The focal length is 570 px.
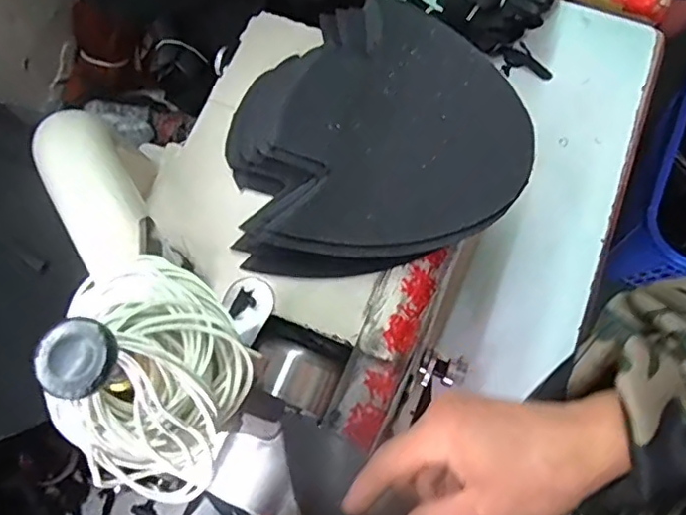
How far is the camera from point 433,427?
0.290m

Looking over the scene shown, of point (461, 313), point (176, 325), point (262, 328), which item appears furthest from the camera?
point (461, 313)

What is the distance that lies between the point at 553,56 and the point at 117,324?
0.551 meters

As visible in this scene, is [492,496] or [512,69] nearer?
[492,496]

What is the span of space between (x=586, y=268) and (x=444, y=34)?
26.6cm

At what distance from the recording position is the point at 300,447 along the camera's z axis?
34.8 centimetres

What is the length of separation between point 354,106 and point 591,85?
314mm

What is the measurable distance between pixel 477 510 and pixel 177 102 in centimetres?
46.0

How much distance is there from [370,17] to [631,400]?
326 millimetres

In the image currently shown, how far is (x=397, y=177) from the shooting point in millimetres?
397

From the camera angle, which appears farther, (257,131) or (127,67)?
(127,67)

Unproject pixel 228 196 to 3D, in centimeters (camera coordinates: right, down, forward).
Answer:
(-8.3, -4.4, 41.6)

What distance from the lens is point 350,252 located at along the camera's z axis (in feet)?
1.253

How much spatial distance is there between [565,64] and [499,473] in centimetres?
46.9

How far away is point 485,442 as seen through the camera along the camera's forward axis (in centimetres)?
27.6

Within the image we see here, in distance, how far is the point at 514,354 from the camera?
525 millimetres

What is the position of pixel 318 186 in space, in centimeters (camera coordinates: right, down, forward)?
(-1.7, -5.0, 39.7)

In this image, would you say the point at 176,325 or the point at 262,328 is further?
the point at 262,328

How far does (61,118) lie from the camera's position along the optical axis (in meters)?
0.320

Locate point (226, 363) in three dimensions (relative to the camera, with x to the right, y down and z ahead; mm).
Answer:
(-41, 38, 205)

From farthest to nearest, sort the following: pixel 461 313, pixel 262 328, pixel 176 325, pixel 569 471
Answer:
pixel 461 313, pixel 262 328, pixel 569 471, pixel 176 325

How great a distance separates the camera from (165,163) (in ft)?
1.404

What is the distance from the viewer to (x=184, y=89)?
1.823 feet
